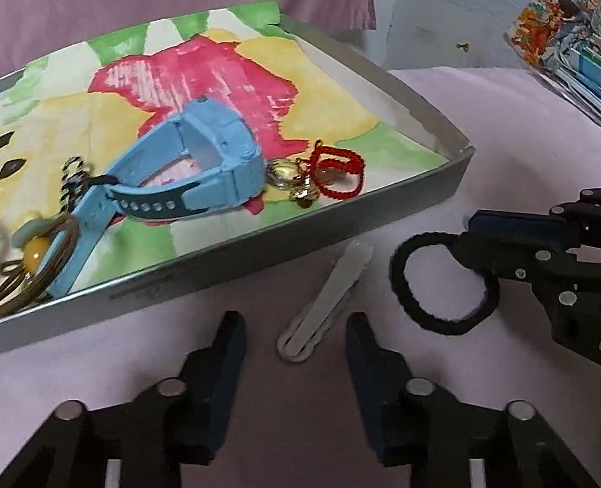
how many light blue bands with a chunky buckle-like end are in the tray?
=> there is one light blue band in the tray.
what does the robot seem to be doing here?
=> picking up small accessories, maybe to sort them into the tray
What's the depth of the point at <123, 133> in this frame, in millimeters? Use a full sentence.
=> The point at <123, 133> sits 193 mm from the camera.
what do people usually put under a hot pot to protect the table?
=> a trivet
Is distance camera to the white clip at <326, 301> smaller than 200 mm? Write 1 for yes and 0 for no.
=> 1
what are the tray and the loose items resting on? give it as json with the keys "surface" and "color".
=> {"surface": "flat tabletop or cloth-like cover", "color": "pale pinkish purple"}
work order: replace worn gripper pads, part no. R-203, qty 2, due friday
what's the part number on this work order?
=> R-203
